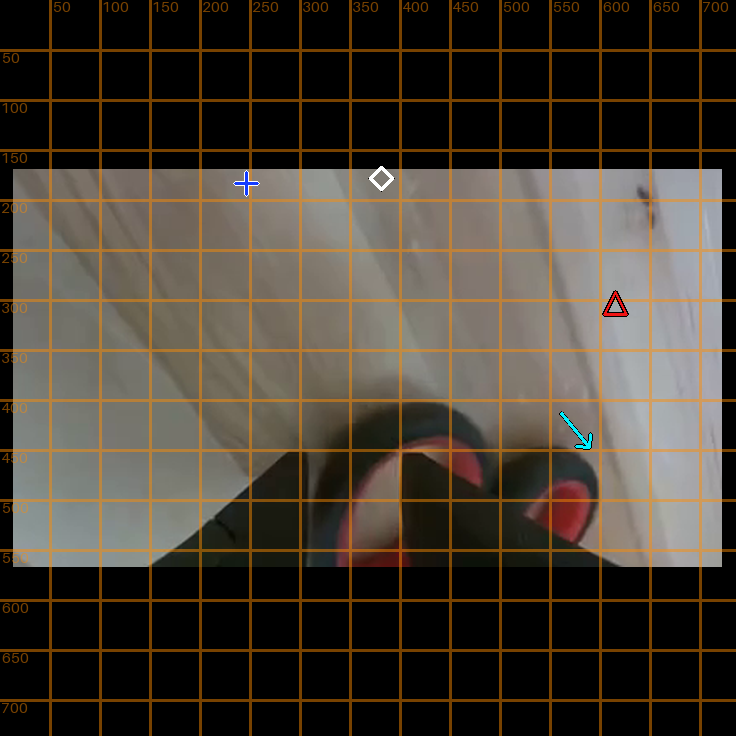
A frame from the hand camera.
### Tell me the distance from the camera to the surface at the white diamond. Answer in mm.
98 mm.

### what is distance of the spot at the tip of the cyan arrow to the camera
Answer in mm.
145 mm.

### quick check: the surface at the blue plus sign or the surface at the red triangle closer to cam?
The surface at the blue plus sign.

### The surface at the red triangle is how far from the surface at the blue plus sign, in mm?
88 mm.

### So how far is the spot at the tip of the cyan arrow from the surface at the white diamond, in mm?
89 mm.

